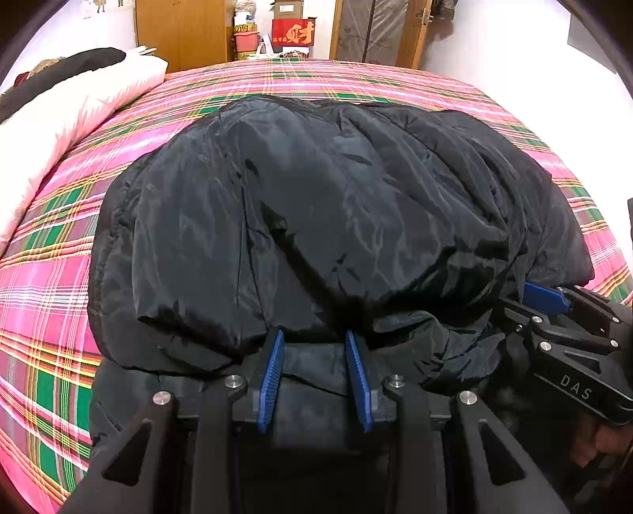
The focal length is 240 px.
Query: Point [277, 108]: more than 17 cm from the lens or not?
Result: No
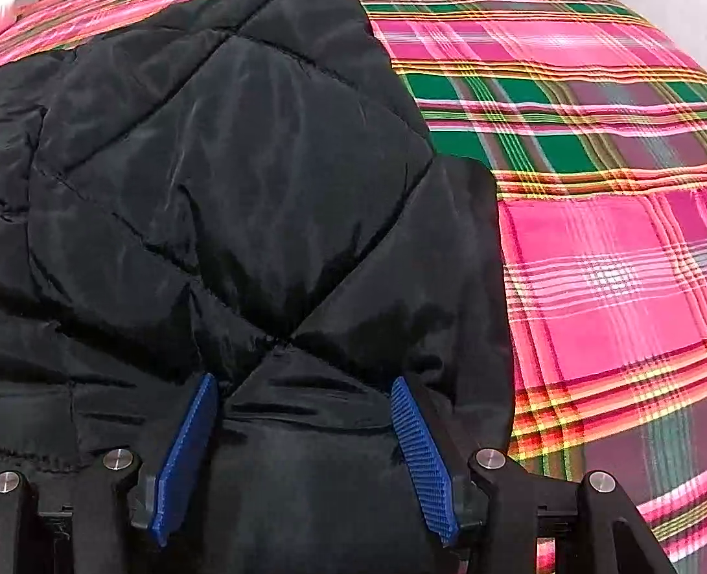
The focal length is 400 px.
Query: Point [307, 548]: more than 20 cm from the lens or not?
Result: No
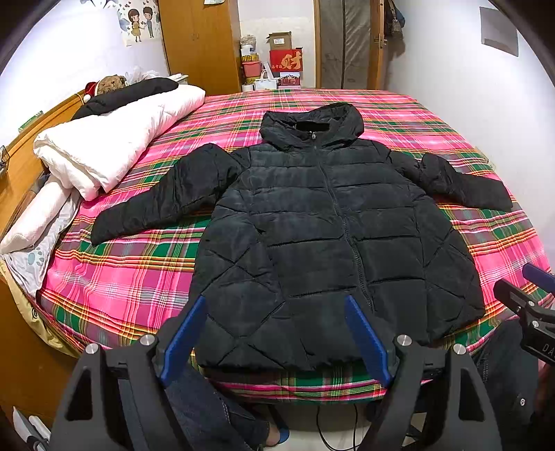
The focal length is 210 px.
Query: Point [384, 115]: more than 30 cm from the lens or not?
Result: Yes
